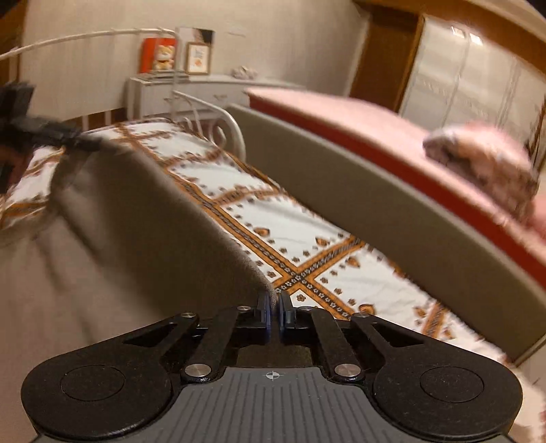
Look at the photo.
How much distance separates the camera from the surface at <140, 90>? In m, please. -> 1.441 m
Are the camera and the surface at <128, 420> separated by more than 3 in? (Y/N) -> N
